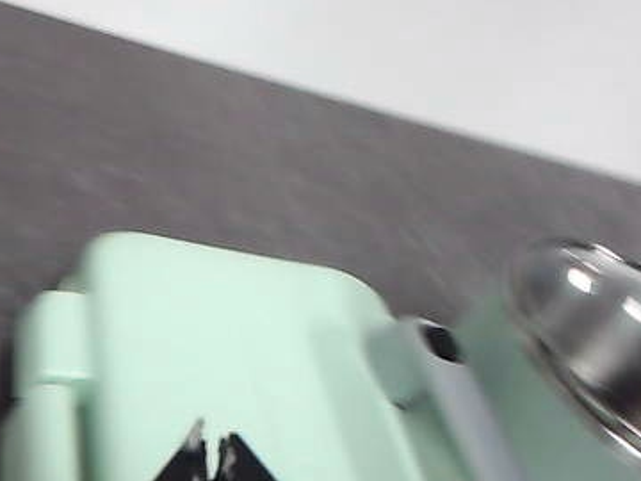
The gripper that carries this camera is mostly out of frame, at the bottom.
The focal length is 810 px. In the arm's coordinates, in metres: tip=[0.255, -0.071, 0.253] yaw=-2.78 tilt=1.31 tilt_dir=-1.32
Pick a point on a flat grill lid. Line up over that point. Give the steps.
Flat grill lid: at (218, 357)
Spot straight below the gripper: below the picture
Gap right in the picture ≈ 0.052 m
Gap up in the picture ≈ 0.173 m
Picture right, in the arm's axes = (cos(yaw), sin(yaw)) = (cos(-2.78), sin(-2.78)) = (-0.935, -0.354)
Picture up, in the arm's axes = (-sin(yaw), cos(yaw)) = (0.354, -0.935)
Move = gap right × picture right + gap up × picture up = 0.052 × (-0.935, -0.354) + 0.173 × (0.354, -0.935) = (0.013, -0.180) m
Target = tip + move = (0.255, -0.071) + (0.013, -0.180) = (0.268, -0.251) m
Distance to move = √(0.013² + (-0.180)²) = 0.180 m
Lined up before the move (within 0.02 m)? 0.180 ≥ 0.02, so no
